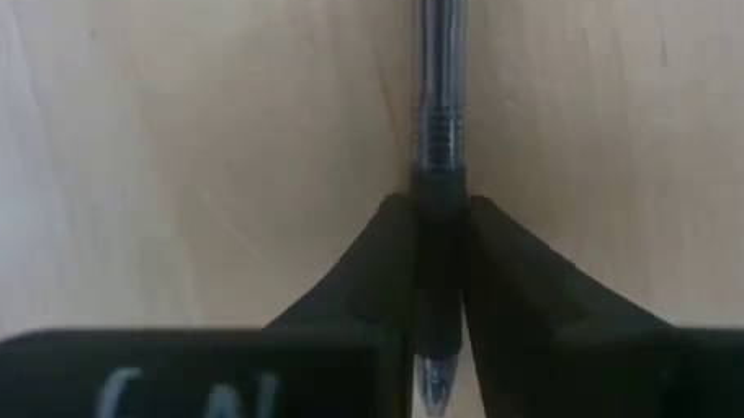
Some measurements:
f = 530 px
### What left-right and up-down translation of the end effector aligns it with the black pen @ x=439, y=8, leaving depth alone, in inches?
left 0.1 / up 1.8

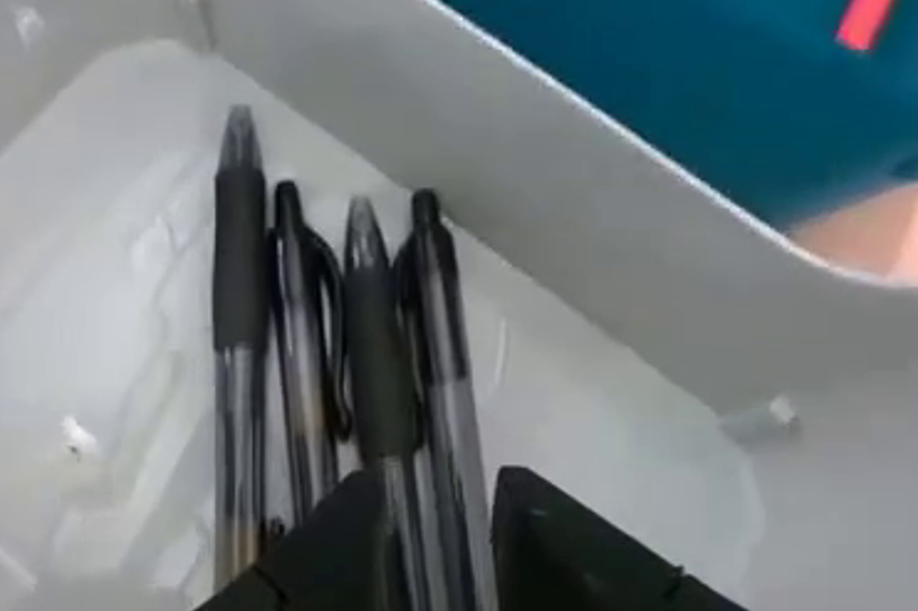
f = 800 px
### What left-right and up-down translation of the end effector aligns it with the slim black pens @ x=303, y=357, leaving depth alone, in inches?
left 0.9 / up 0.1

